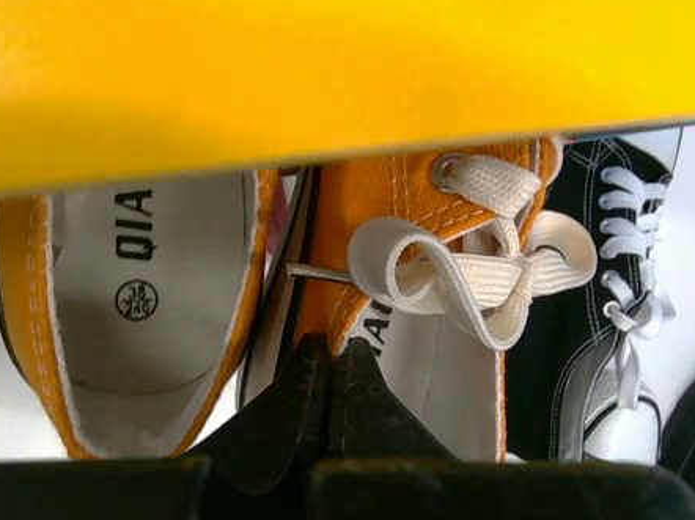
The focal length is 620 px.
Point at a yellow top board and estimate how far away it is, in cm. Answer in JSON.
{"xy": [51, 38], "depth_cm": 5.4}
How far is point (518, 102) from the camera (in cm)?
7.2
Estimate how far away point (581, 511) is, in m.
0.032
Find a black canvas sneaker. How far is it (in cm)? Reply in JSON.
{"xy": [582, 404], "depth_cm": 35.1}
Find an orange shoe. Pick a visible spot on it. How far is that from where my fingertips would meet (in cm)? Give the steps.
Where the fingertips would meet: pixel (337, 346), depth: about 14.9 cm
Orange shoe: pixel (428, 250), depth: about 11.9 cm
Ahead = object depth - fingertip depth = 11.9 - 14.9 = -3.0 cm
Right of the fingertips: about 1.9 cm
Down from the fingertips: about -2.2 cm
Straight-line distance = sqrt(ahead^2 + right^2 + down^2) = sqrt((-3.0)^2 + 1.9^2 + (-2.2)^2) = 4.2 cm
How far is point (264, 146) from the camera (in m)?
0.062
